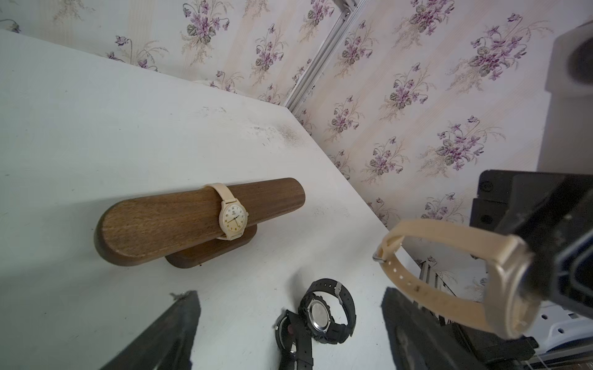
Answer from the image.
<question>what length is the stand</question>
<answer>232 millimetres.</answer>
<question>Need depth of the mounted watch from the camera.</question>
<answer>218 millimetres.</answer>
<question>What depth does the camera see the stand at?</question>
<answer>176 millimetres.</answer>
